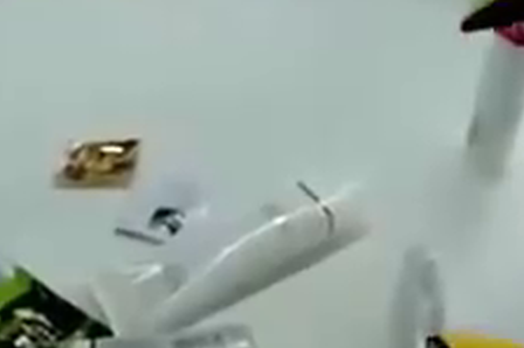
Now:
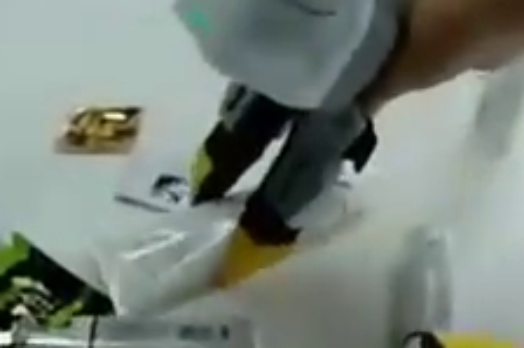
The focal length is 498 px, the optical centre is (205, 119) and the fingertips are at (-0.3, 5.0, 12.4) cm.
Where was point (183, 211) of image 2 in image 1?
[181, 241]
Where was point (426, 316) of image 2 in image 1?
[421, 336]
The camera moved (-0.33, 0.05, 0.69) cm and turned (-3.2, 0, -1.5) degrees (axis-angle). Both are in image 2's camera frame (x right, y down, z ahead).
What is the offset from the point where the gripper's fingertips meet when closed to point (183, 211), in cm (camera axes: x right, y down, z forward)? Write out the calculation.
Same point in image 1: (181, 241)
Lens distortion: small
Corrected for the turn = (181, 241) rotated by (3.2, 0, 1.5) degrees = (179, 211)
Parallax in x = 179 - 183 = -4 px, too small to triangulate
Depth by eye ≈ 32.6 cm
Right of the camera = (x - centre x) * depth / focal length = (183 - 205) * 32.6 / 498 = -1.4 cm
Down from the camera = (y - centre y) * depth / focal length = (211 - 119) * 32.6 / 498 = 6.0 cm
From the fingertips = (right, down, depth) - fingertips = (-1.4, 6.0, 32.6) - (-0.3, 5.0, 12.4) = (-1.1, 1.0, 20.2) cm
Would the fingertips close on that exact spot? no
